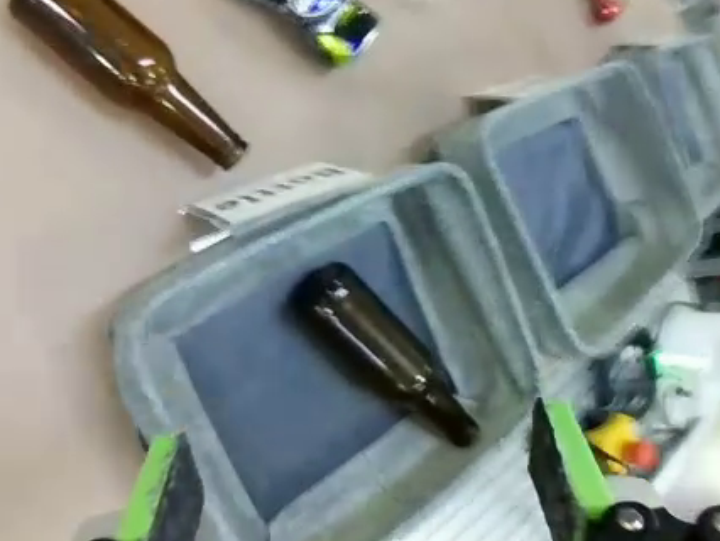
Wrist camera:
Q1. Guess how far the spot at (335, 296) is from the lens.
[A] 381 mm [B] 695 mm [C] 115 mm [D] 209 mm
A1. A

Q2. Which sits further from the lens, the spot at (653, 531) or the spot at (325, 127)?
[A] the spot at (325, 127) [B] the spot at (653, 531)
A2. A

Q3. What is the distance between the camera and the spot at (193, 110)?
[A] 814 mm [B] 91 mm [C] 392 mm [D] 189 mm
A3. C

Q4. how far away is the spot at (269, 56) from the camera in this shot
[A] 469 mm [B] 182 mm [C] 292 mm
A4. A

